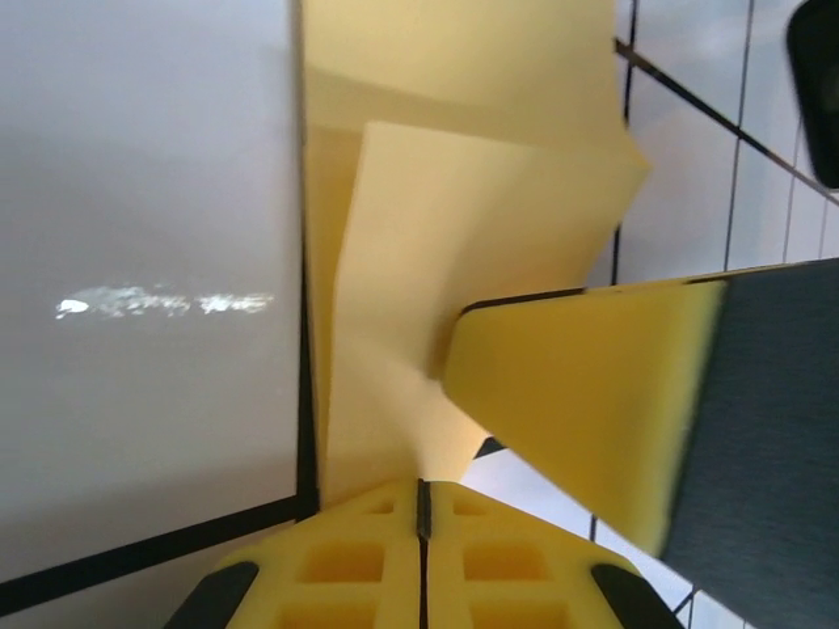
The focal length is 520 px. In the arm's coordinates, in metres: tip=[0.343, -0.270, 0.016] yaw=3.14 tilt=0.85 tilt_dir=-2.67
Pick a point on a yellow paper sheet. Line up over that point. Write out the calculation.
Yellow paper sheet: pixel (502, 173)
Spot straight below the gripper: (424, 506)
Gap right in the picture ≈ 0.022 m
Gap up in the picture ≈ 0.061 m
Picture right, in the arm's axes = (cos(yaw), sin(yaw)) = (cos(3.14), sin(3.14)) = (-1.000, 0.002)
Picture up, in the arm's axes = (-sin(yaw), cos(yaw)) = (-0.002, -1.000)
Move = gap right × picture right + gap up × picture up = 0.022 × (-1.000, 0.002) + 0.061 × (-0.002, -1.000) = (-0.022, -0.061) m
Target = tip + move = (0.343, -0.270) + (-0.022, -0.061) = (0.321, -0.331) m
Length of the move = √((-0.022)² + (-0.061)²) = 0.065 m
Lined up before the move (within 0.02 m)? 0.065 ≥ 0.02, so no
